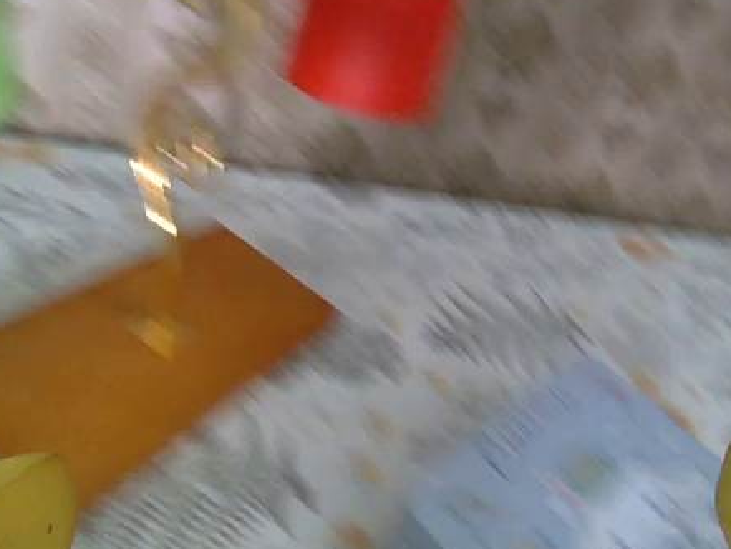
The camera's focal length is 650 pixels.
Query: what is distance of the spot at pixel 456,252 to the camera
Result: Around 57.1 cm.
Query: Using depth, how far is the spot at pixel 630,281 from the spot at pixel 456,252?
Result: Around 18.7 cm.
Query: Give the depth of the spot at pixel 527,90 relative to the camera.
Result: Around 59.1 cm.
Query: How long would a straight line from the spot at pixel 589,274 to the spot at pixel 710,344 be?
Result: Around 12.2 cm.
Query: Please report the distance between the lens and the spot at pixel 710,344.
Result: Around 57.8 cm.
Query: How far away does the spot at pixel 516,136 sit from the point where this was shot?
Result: Around 62.3 cm.
